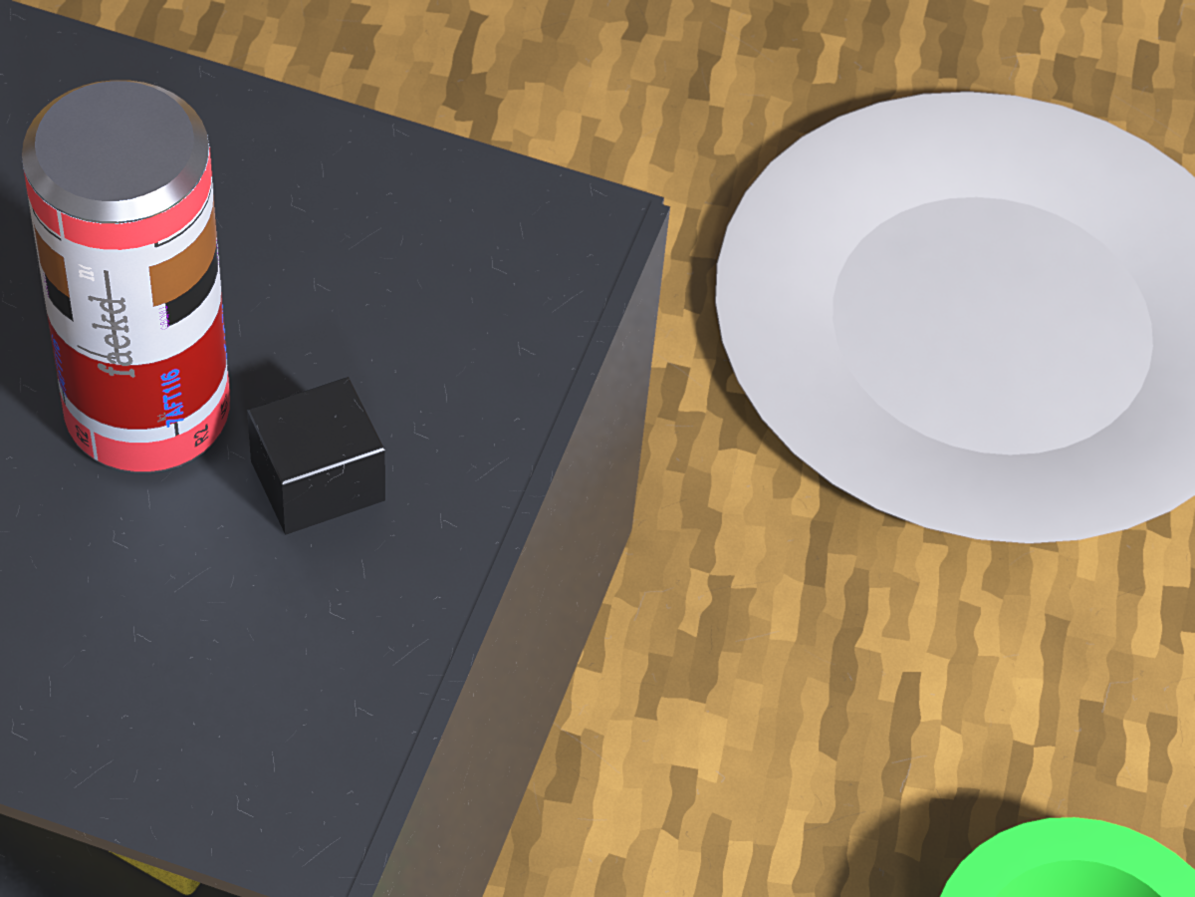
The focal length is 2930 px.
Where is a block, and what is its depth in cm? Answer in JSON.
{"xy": [317, 454], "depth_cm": 90.4}
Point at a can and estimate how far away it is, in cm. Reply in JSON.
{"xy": [129, 272], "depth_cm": 84.4}
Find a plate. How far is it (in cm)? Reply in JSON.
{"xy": [973, 315], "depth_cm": 124.0}
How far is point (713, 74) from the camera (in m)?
1.314
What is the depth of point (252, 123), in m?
1.017
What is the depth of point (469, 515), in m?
0.930
